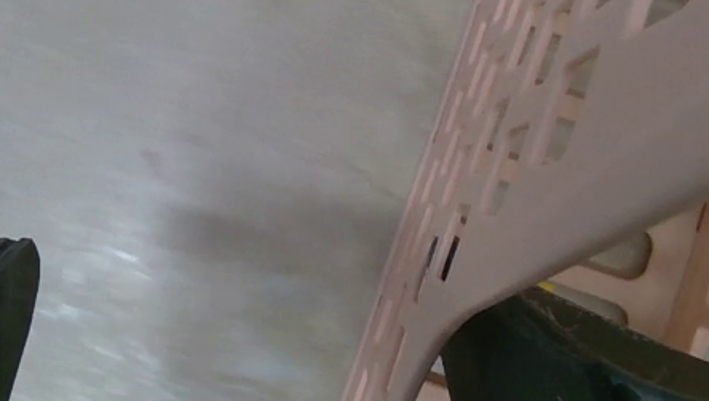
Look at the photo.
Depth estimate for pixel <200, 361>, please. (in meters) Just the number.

0.213

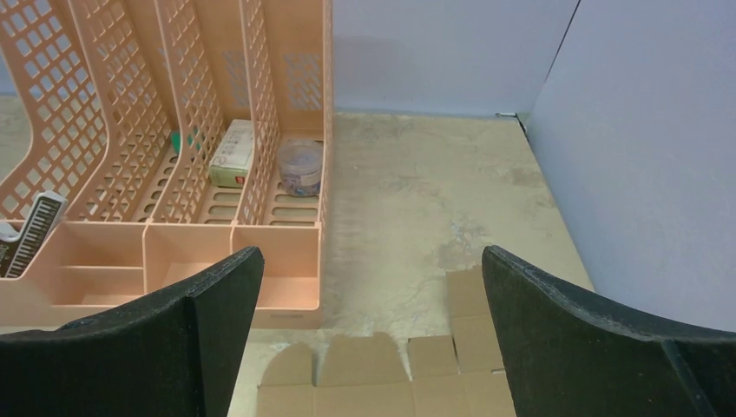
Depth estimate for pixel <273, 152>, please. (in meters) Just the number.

0.546

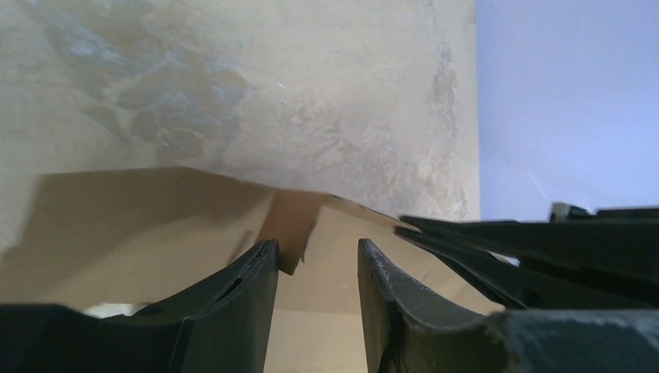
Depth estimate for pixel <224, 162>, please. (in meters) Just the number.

0.219

